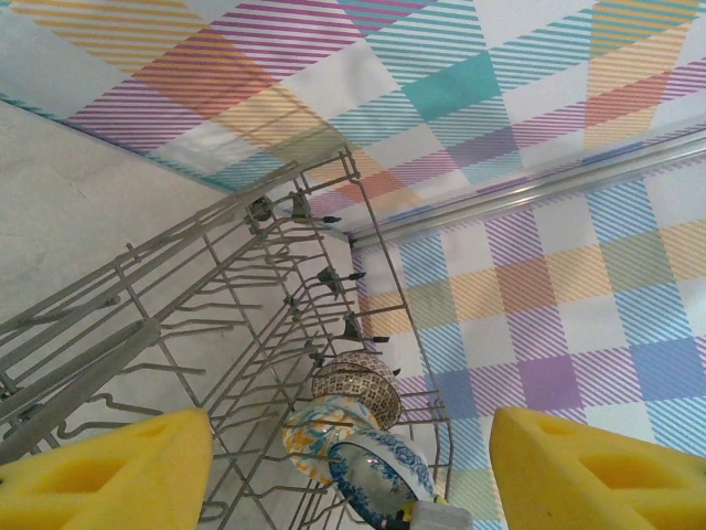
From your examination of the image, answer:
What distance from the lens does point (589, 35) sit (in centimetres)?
40.2

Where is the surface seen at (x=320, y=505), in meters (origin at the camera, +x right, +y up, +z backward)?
(-0.034, -0.307, -0.553)

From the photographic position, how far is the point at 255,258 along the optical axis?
1.827 feet

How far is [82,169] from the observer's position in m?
0.38

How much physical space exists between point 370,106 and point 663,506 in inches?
17.82

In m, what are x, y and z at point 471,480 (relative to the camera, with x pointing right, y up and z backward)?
(0.228, -0.392, -0.786)

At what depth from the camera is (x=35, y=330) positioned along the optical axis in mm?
317

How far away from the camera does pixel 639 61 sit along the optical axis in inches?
17.97

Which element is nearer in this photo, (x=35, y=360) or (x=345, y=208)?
(x=35, y=360)

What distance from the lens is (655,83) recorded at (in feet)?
1.66

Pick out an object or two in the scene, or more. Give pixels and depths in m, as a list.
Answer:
- brown-patterned bowl (359, 385): 0.514 m
- yellow-and-teal floral bowl (311, 428): 0.454 m
- blue-and-white bowl (381, 472): 0.386 m

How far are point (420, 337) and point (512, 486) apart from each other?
2.588 feet

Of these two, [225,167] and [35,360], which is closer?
[35,360]

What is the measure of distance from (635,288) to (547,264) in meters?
0.14

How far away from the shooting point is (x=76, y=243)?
1.184ft

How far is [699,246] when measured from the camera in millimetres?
671

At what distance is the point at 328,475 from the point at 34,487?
1.382 ft

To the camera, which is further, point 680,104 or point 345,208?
point 345,208
